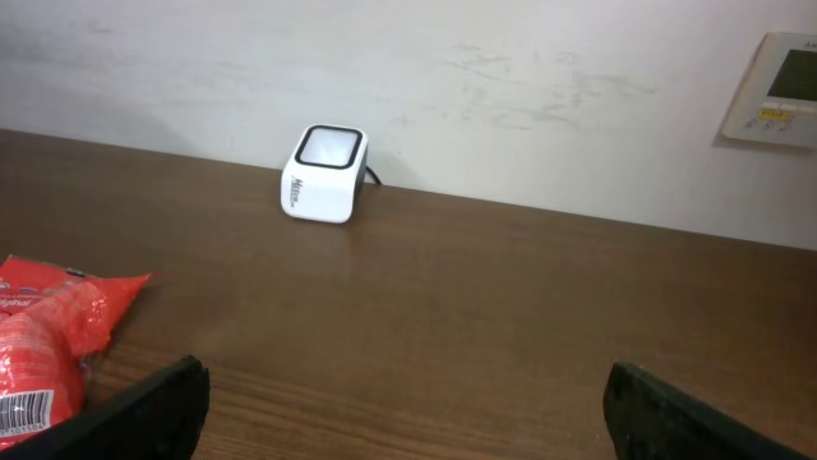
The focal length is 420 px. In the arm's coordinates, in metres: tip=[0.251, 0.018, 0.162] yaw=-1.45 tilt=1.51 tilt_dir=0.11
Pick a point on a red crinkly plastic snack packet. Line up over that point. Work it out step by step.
Red crinkly plastic snack packet: pixel (64, 306)
Spot straight below the gripper: below the image
Gap right in the image ~ -0.224 m
Gap up in the image ~ 0.155 m
Image right, in the arm's axes = (cos(yaw), sin(yaw)) = (cos(-1.45), sin(-1.45)) = (0.121, -0.993)
Image up, in the arm's axes = (-sin(yaw), cos(yaw)) = (0.993, 0.121)
Move = gap right * image right + gap up * image up = -0.224 * (0.121, -0.993) + 0.155 * (0.993, 0.121) = (0.127, 0.241) m
New position = tip + move = (0.251, 0.018) + (0.127, 0.241) = (0.378, 0.259) m
Length of the move = sqrt(0.127**2 + 0.241**2) = 0.272 m
Lined up before the move (within 0.02 m)? 0.272 >= 0.02, so no
